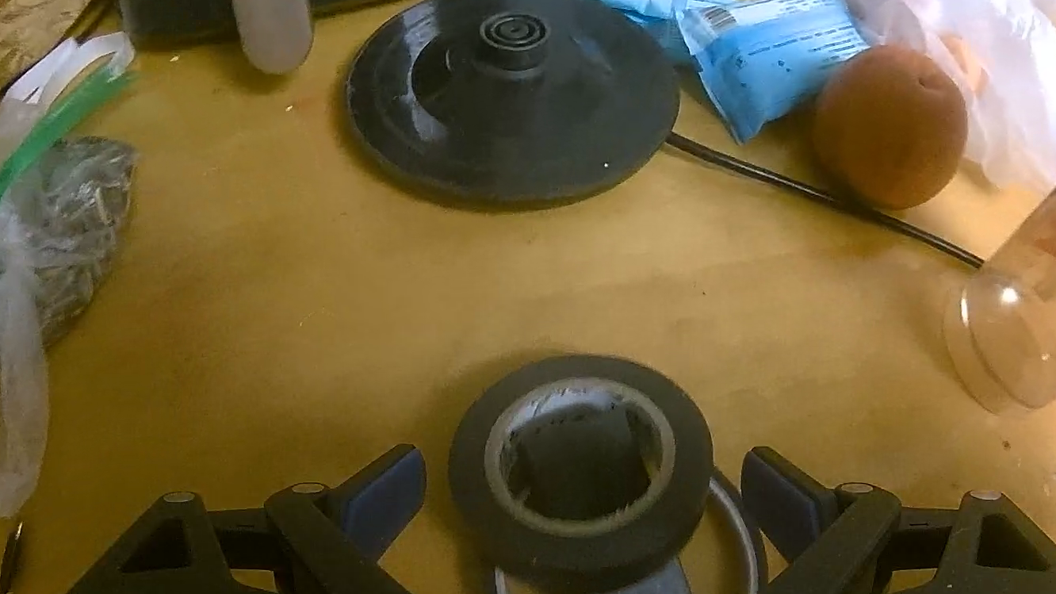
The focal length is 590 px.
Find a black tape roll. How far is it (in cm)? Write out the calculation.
Pixel: (503, 434)
Opposite edges: (453, 443), (705, 498)
Size in the image = √((705 - 453)² + (498 - 443)²) = 258 px
Actual size ≈ 7.2 cm
Depth = focal length · actual size / size in the image = 590 · 7.2 / 258 = 16.5 cm
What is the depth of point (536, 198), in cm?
22.1
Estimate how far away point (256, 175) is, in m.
0.23
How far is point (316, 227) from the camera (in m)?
0.22
